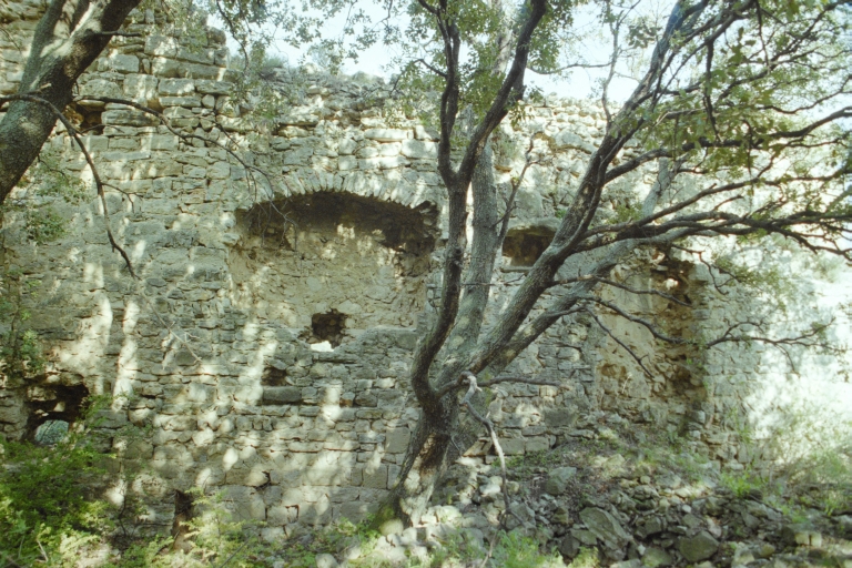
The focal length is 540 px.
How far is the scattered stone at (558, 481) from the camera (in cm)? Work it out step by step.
Edge pixels: (546, 478), (574, 478)
True size: about 28.2 cm
Size in the image = 574 - 546 = 28 px
Depth = focal length * true size / size in the image = 540 * 28.2 / 28 = 543.9 cm
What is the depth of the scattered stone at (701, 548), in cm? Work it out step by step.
Edge pixels: (677, 546), (719, 546)
True size: about 34.3 cm
Size in the image = 719 - 677 = 42 px
Depth = focal length * true size / size in the image = 540 * 34.3 / 42 = 441.0 cm
